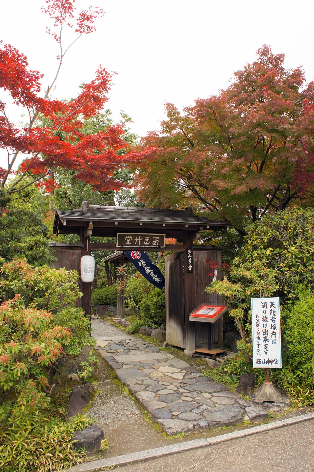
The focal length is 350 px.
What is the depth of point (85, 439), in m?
3.264
